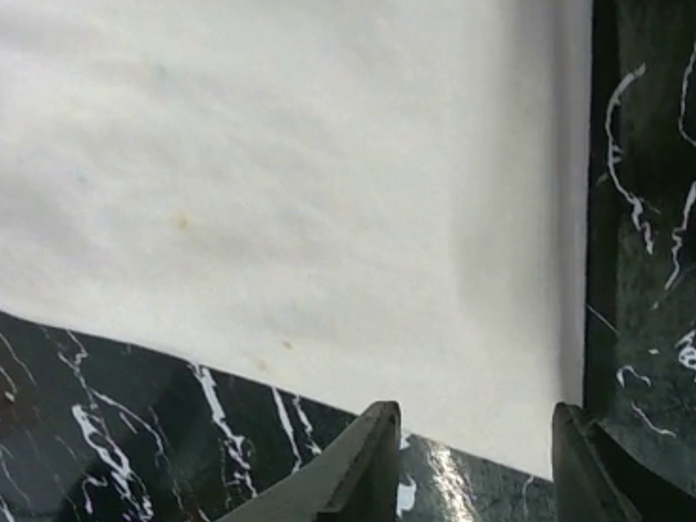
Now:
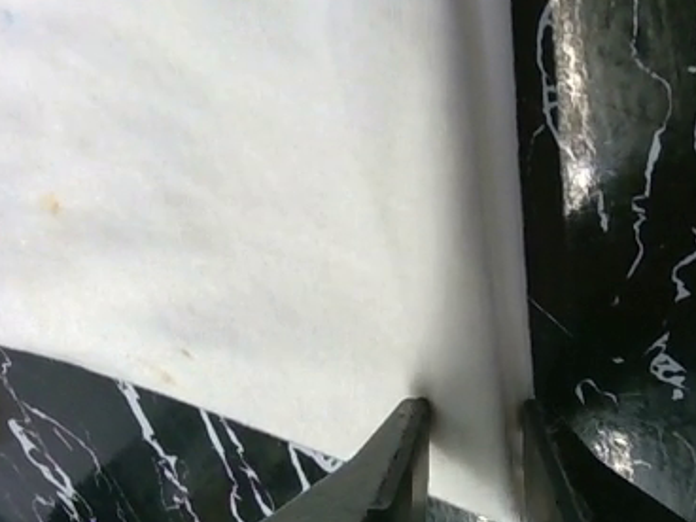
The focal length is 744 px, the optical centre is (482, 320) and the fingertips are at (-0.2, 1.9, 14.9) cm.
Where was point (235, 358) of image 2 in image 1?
[331, 349]
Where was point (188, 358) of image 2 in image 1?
[288, 349]
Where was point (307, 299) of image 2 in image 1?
[403, 304]
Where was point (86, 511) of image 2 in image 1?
[139, 489]
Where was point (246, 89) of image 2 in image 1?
[369, 139]
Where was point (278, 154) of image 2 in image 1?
[395, 190]
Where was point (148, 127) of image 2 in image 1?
[279, 164]
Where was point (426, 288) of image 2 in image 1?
[508, 297]
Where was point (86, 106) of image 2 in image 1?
[223, 145]
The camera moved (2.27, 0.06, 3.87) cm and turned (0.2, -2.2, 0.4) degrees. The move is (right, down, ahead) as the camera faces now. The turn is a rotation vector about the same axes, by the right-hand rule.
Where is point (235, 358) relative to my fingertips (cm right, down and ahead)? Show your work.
In image 1: (331, 349)
Lens distortion: small
With the camera's turn undone = (331, 349) rotated by (-0.2, 2.2, -0.4) degrees = (361, 352)
Shift in x = 361 - 235 = 126 px
Pixels from centre = 361 - 482 = -121 px
Depth = (focal length · move right - pixels from centre · move ahead) / shift = (744 · 2.27 - (-121) · 3.87) / 126 = (1688.88 - (-468.27)) / 126 = 2157.15 / 126 = 17.1 cm
Right of the camera = (x - centre x) · depth / focal length = (235 - 482) · 17.1 / 744 = -5.7 cm
Down from the camera = (y - centre y) · depth / focal length = (358 - 320) · 17.1 / 744 = 0.9 cm
Offset = (right, down, depth) - fingertips = (-5.7, 0.9, 17.1) - (-0.2, 1.9, 14.9) = (-5.5, -1.0, 2.2) cm
Between the fingers? no
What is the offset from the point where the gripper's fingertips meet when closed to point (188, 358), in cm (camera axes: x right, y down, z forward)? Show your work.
In image 1: (288, 349)
Lens distortion: small
With the camera's turn undone = (288, 349) rotated by (-0.2, 2.2, -0.4) degrees = (318, 353)
Shift in x = 318 - 188 = 130 px
Pixels from centre = 318 - 482 = -164 px
Depth = (focal length · move right - pixels from centre · move ahead) / shift = (744 · 2.27 - (-164) · 3.87) / 130 = (1688.88 - (-634.68)) / 130 = 2323.56 / 130 = 17.9 cm
Right of the camera = (x - centre x) · depth / focal length = (188 - 482) · 17.9 / 744 = -7.1 cm
Down from the camera = (y - centre y) · depth / focal length = (358 - 320) · 17.9 / 744 = 0.9 cm
Offset = (right, down, depth) - fingertips = (-7.1, 0.9, 17.9) - (-0.2, 1.9, 14.9) = (-6.9, -1.0, 3.0) cm
Between the fingers? no
